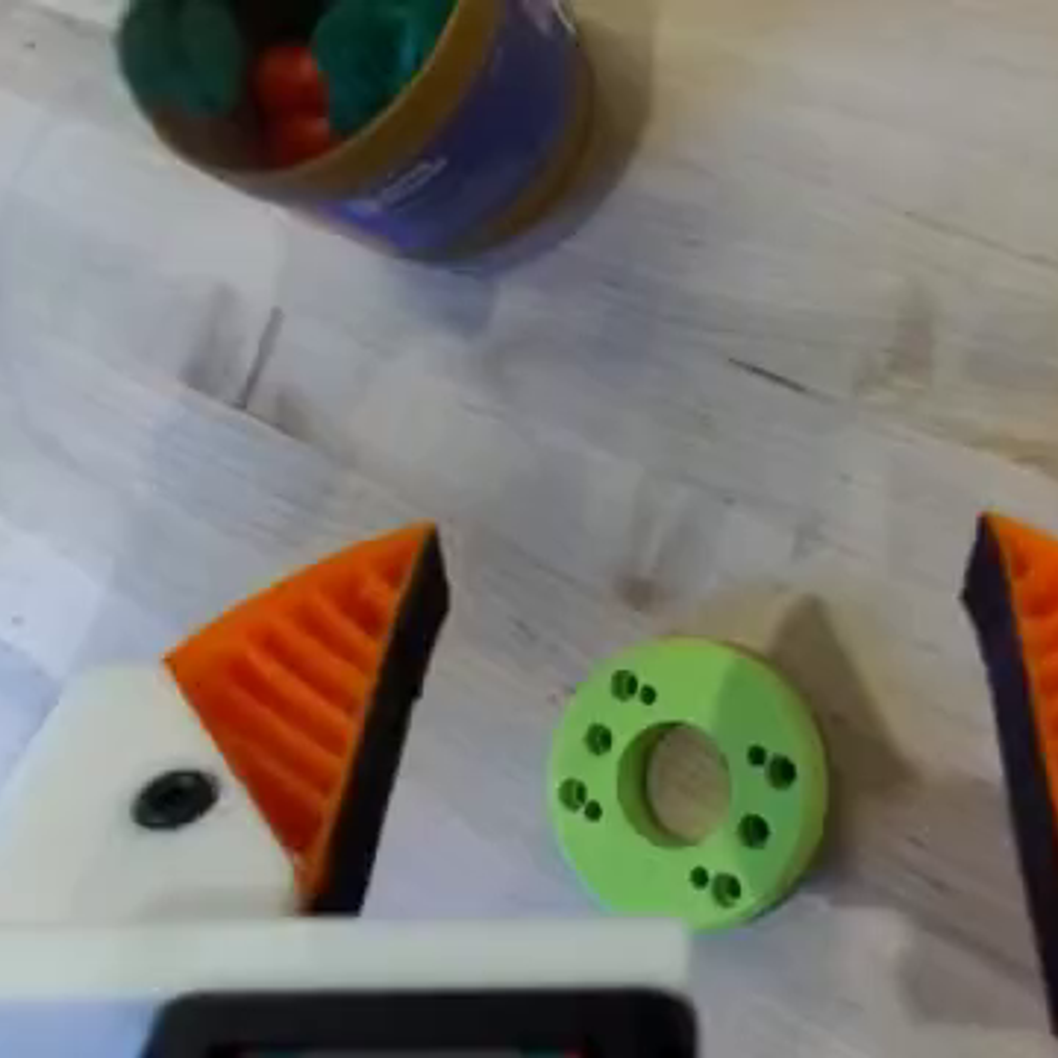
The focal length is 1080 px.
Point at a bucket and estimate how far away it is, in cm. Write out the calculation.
Location: (451, 171)
Opposite edges: (263, 197), (590, 83)
Apparent span = sqrt((590 - 263)**2 + (197 - 83)**2) = 346 px
Real span ~ 12.1 cm
Depth = focal length * real span / apparent span = 1080 * 12.1 / 346 = 37.8 cm
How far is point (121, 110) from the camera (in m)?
0.519
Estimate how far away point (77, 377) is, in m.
0.492
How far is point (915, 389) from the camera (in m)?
0.347
